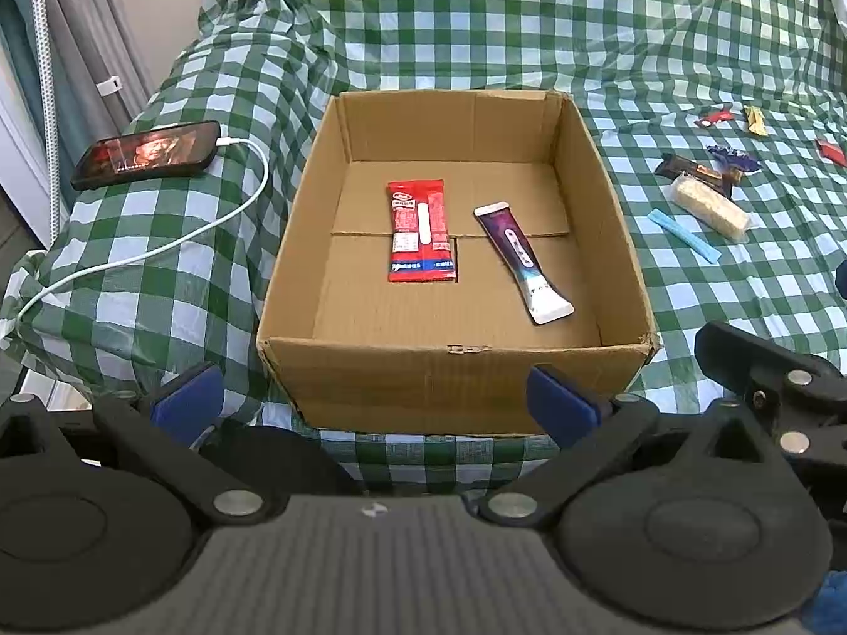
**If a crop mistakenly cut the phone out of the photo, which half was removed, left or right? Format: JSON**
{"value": "left"}

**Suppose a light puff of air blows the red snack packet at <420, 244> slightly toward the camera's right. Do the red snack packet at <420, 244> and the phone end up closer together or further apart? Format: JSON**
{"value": "further apart"}

